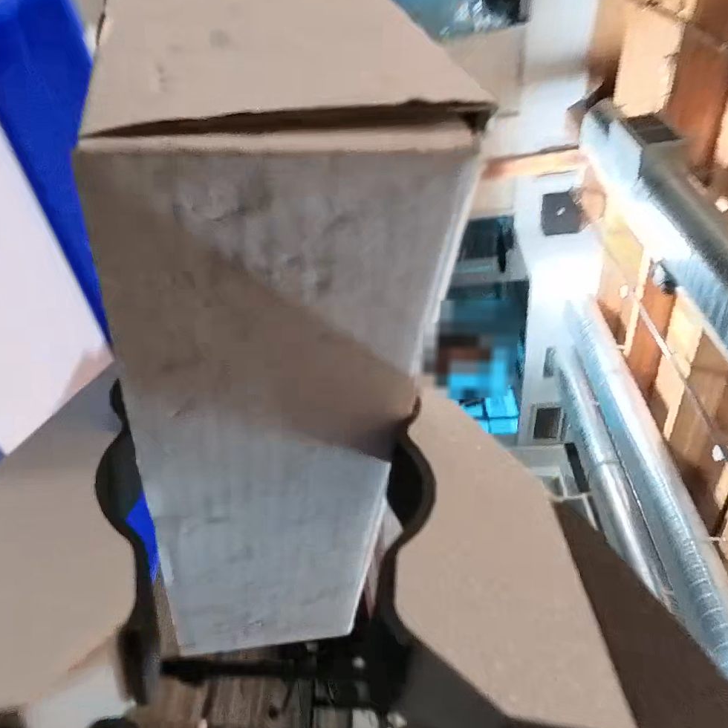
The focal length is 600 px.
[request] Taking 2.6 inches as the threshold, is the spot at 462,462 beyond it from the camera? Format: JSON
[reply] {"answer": true}
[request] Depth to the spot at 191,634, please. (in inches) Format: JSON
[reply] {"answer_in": 5.9}
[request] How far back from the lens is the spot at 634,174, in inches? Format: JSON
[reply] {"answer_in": 195.4}
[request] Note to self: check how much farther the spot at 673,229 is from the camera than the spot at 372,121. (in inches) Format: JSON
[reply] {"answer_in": 167.7}
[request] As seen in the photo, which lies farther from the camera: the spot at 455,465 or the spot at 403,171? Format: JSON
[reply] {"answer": "spot at 455,465"}
